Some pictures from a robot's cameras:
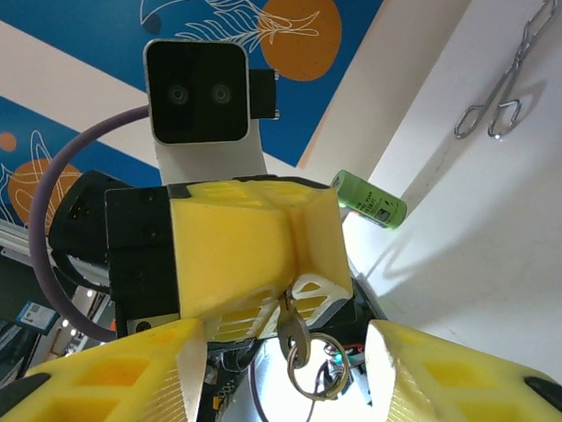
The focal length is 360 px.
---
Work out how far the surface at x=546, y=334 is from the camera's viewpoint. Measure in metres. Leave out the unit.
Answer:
0.265
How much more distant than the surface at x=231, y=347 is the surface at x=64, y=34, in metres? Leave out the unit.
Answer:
0.520
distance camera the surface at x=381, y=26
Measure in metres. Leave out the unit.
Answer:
0.668
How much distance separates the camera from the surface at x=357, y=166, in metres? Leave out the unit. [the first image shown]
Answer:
0.737
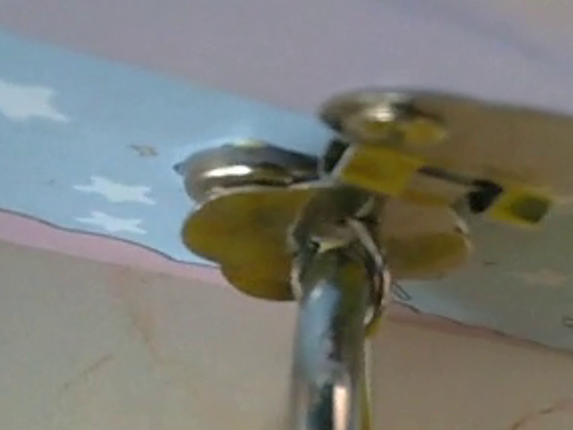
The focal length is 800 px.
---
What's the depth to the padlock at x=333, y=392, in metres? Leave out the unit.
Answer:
0.065
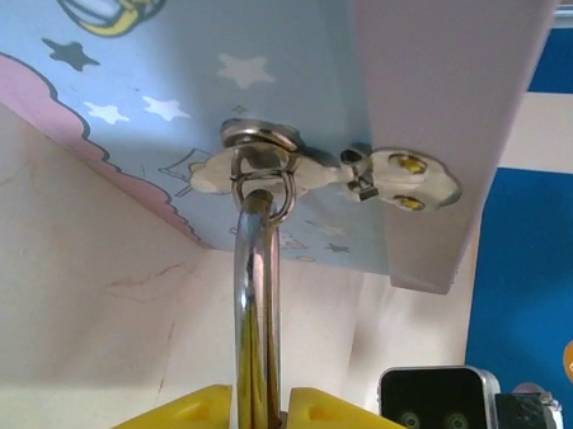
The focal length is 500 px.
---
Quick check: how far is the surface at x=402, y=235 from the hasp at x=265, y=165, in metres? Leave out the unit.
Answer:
0.035
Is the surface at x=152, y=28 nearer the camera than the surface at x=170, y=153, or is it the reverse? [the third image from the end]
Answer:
surface at x=170, y=153
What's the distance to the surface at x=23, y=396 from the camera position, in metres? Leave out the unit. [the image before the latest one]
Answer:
0.088
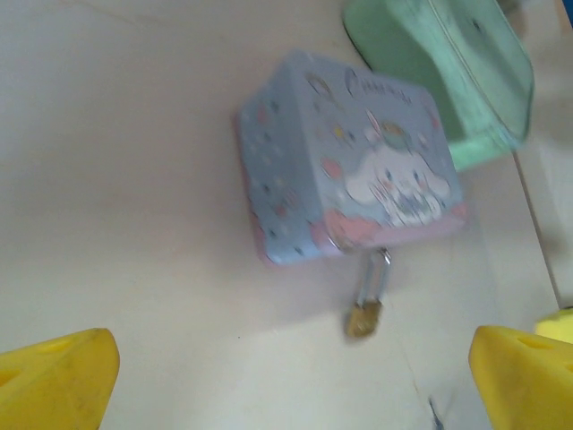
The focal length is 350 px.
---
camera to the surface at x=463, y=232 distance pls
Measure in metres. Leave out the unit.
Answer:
0.446
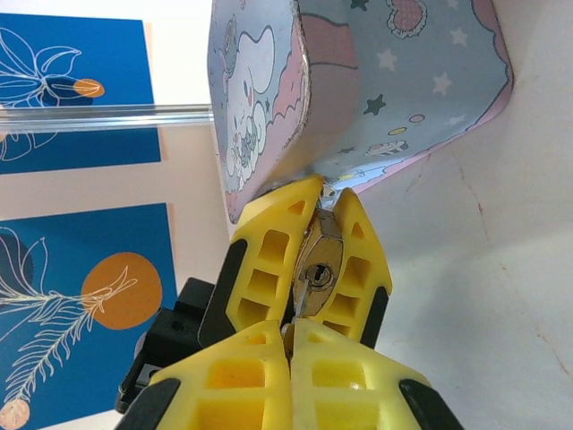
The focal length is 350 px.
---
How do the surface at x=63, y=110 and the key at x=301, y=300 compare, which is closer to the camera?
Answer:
key at x=301, y=300
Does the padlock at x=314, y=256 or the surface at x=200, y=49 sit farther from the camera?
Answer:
surface at x=200, y=49
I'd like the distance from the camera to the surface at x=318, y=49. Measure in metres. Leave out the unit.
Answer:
0.088
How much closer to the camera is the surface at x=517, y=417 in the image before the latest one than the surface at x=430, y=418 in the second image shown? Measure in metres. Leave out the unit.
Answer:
0.034
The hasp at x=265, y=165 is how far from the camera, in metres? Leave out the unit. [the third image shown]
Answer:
0.072
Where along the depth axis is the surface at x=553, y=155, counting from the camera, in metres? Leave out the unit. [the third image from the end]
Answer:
0.659
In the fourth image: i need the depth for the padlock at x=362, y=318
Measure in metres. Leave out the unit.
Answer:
0.272
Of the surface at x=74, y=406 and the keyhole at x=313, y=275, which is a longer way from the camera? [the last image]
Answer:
surface at x=74, y=406
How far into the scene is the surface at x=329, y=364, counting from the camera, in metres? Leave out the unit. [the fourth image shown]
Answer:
0.263
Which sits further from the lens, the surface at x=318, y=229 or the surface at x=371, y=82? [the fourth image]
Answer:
surface at x=371, y=82
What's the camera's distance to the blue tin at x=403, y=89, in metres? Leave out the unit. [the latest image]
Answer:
0.098
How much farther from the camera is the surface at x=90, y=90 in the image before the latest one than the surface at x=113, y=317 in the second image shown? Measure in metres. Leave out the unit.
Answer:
0.113
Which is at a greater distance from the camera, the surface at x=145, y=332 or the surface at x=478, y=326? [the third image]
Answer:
surface at x=478, y=326
